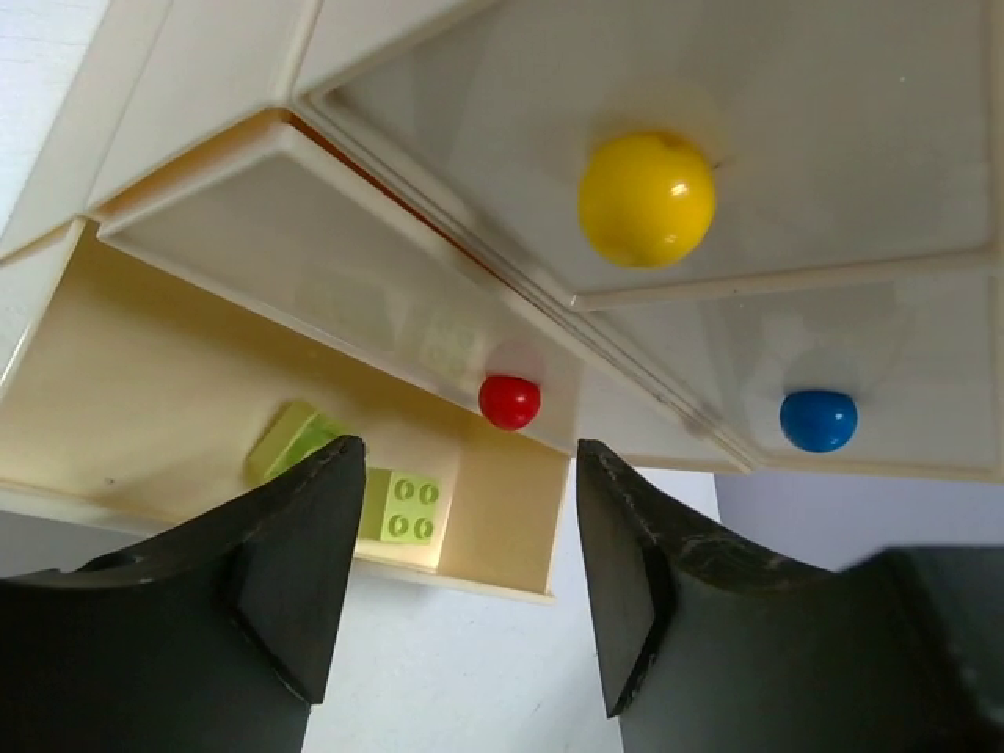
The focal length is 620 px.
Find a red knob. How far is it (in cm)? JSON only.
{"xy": [507, 399], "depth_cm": 18.7}
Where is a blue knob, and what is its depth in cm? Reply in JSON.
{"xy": [818, 416], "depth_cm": 16.1}
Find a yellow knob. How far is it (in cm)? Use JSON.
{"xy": [647, 189], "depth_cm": 8.2}
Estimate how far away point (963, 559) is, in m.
0.034
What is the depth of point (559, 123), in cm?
8.3
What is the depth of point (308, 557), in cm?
10.4
